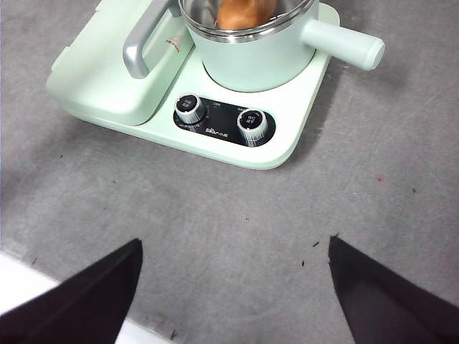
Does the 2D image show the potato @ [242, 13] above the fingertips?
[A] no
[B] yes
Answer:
B
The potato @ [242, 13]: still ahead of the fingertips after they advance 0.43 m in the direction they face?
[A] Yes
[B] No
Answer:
B
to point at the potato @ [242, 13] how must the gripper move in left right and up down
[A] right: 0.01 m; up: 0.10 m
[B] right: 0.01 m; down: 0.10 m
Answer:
A
